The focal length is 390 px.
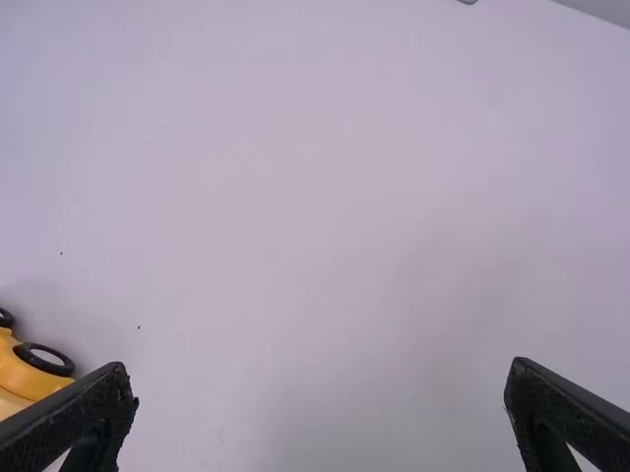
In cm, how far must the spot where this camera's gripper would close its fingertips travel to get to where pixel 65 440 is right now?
5.3

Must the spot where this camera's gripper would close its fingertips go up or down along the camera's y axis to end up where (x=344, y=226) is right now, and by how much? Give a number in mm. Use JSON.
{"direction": "up", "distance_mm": 42}

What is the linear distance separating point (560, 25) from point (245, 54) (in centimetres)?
20.6

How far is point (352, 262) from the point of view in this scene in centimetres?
20.0

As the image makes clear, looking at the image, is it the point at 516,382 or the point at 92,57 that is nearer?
the point at 516,382

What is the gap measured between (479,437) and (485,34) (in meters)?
0.237

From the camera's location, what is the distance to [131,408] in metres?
0.096

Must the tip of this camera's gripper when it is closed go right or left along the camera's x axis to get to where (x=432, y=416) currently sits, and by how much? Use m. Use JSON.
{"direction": "right", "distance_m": 0.050}

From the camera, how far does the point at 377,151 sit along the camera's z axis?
0.733 feet

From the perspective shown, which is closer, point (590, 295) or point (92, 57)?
point (590, 295)

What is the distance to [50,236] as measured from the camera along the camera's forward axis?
0.228m

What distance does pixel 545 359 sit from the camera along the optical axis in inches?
6.76

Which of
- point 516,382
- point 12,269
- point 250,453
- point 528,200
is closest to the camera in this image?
point 516,382

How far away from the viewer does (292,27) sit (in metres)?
0.271

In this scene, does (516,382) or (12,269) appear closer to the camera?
(516,382)

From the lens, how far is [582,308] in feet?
0.584

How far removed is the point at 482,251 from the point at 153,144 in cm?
20.6

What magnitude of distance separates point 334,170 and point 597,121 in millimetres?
150

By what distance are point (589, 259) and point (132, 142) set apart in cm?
26.9

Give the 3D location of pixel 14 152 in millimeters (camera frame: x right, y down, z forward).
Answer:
(-203, -59, 256)

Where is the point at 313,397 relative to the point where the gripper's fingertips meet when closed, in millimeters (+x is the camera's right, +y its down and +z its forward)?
(-2, 38, 82)

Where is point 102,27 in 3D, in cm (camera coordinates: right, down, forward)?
(-16.5, -16.5, 29.5)

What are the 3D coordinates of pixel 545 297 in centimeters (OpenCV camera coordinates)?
(10.9, 2.7, 18.2)

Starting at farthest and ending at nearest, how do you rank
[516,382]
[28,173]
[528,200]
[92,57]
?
[92,57] > [28,173] > [528,200] > [516,382]

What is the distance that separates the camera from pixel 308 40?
0.866 ft

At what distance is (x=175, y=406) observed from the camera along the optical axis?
0.183 meters

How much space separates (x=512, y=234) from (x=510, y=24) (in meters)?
0.151
